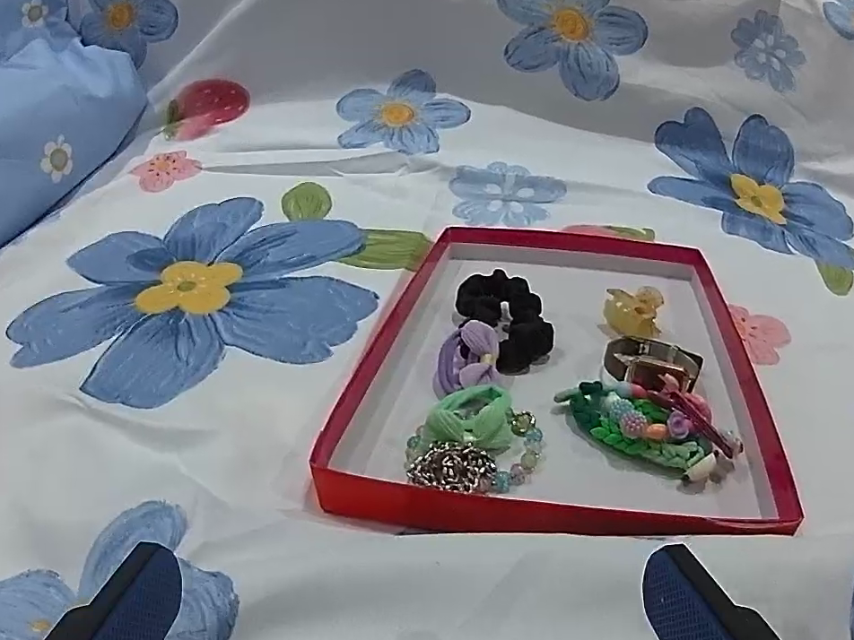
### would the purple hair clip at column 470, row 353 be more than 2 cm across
Yes.

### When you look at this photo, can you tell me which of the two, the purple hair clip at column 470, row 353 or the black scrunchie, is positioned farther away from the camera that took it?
Between the black scrunchie and the purple hair clip at column 470, row 353, the one that lies farther from the camera is the black scrunchie.

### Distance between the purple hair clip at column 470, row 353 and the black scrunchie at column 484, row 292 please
The distance from the purple hair clip at column 470, row 353 to the black scrunchie at column 484, row 292 is 7.5 cm.

